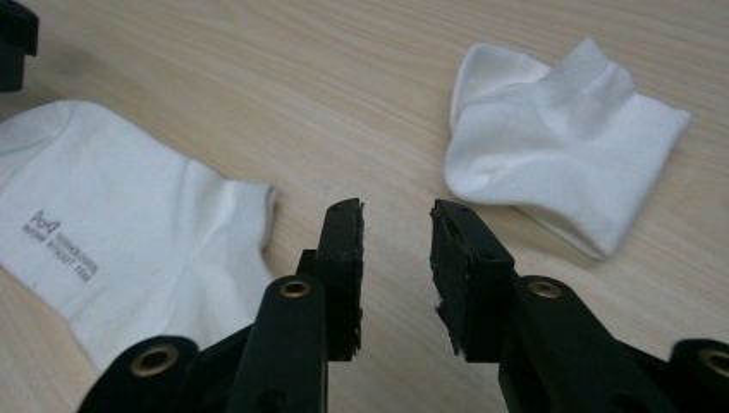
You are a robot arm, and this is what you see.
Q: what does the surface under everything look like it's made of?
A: it looks like light wood or a wood-grain laminate.
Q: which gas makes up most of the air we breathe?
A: nitrogen
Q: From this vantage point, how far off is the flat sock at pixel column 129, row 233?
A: ~16.0 centimeters
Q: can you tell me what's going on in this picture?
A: a black gripper is held open above a pale wood-grain surface with two white socks on it, one lying flat and one folded up.
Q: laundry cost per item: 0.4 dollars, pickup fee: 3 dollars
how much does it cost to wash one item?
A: it costs 0.4 dollars per item.
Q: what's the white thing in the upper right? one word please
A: sock
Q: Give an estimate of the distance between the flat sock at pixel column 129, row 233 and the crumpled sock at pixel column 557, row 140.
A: ~18.7 centimeters
